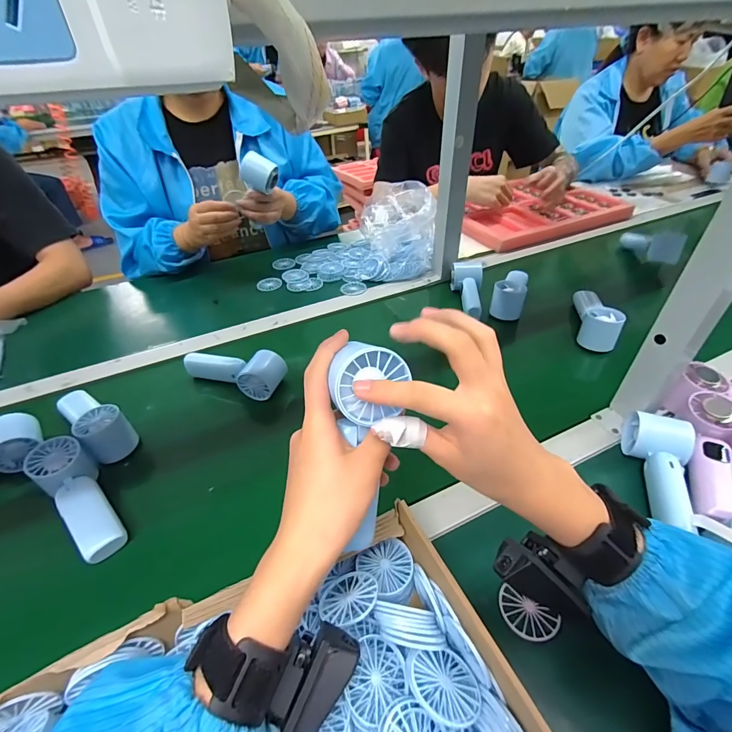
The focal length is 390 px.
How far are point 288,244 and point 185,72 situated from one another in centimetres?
91.5

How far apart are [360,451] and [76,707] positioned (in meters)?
0.20

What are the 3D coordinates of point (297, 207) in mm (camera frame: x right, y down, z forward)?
(-154, -356, 867)

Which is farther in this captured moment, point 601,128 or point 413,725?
point 601,128

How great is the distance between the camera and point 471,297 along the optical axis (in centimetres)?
67.6

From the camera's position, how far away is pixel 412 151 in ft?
3.55

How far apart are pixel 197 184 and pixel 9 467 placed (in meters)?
0.63

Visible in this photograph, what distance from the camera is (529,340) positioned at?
2.245 ft

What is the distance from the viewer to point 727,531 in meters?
0.33

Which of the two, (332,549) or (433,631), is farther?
(433,631)

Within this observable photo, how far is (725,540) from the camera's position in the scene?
0.33 metres

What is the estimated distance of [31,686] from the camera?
10.05 inches

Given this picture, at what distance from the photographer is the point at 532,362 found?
26.84 inches

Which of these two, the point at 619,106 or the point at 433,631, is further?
the point at 619,106

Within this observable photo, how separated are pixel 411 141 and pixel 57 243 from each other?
896 millimetres

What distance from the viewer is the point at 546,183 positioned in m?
0.85

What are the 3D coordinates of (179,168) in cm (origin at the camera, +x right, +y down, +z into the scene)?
(-39.3, -41.6, 81.3)

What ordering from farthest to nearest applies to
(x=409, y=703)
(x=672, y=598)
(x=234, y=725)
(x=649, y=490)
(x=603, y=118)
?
(x=603, y=118) > (x=649, y=490) > (x=409, y=703) > (x=672, y=598) > (x=234, y=725)

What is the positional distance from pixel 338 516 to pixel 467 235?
832 millimetres

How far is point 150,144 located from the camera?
30.75 inches

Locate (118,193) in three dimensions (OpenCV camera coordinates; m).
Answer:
(-0.536, -0.375, 0.836)

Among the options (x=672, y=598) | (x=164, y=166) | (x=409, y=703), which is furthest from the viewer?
(x=164, y=166)

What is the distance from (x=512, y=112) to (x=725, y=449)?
1027 millimetres
